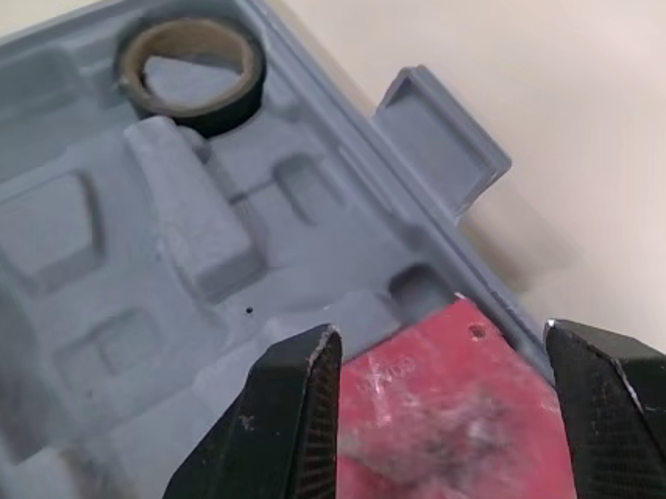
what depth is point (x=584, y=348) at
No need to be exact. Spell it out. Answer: eight centimetres
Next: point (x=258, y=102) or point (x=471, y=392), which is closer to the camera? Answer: point (x=471, y=392)
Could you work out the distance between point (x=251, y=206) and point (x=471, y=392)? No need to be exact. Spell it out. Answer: eight centimetres
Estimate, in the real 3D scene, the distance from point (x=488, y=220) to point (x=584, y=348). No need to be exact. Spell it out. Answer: ten centimetres
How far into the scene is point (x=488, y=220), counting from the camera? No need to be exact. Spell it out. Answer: eighteen centimetres
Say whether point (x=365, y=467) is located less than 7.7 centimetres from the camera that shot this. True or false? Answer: false
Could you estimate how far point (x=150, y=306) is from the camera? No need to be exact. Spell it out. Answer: sixteen centimetres
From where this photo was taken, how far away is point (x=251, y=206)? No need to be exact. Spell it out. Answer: seventeen centimetres
